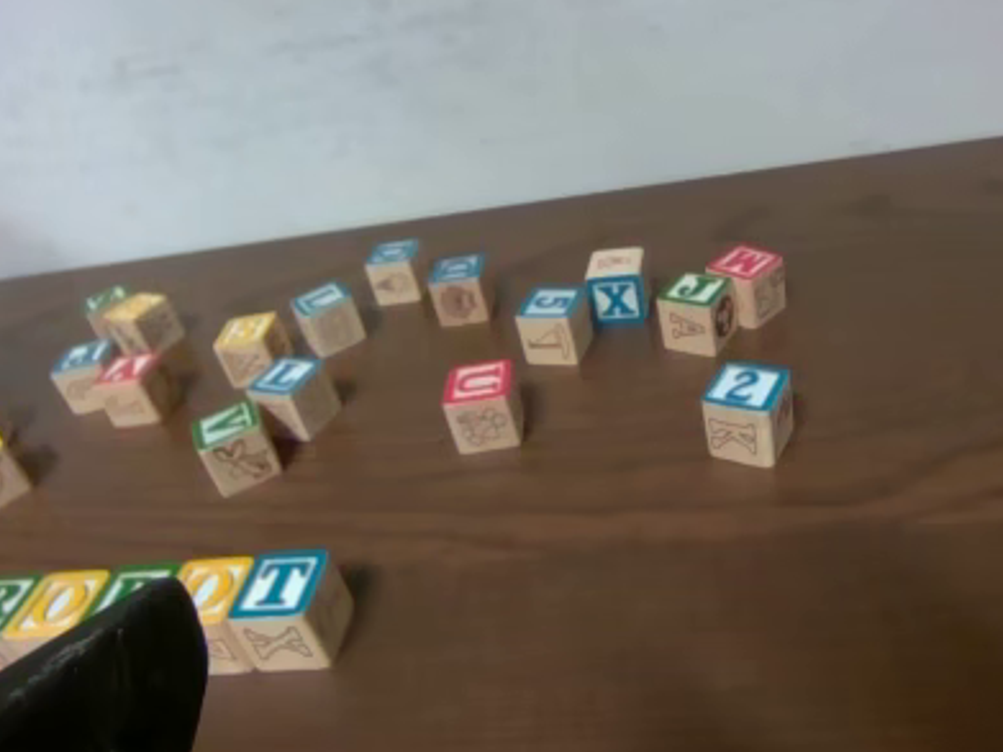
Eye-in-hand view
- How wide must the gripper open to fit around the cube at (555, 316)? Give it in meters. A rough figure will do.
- 0.04 m
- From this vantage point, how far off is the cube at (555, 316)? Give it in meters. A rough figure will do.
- 0.42 m
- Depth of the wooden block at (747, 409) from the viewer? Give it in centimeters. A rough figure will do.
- 33 cm
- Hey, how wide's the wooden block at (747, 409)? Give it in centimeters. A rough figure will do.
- 4 cm
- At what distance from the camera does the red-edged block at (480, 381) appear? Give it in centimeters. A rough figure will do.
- 39 cm
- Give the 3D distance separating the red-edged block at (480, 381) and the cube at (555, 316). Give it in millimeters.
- 58 mm
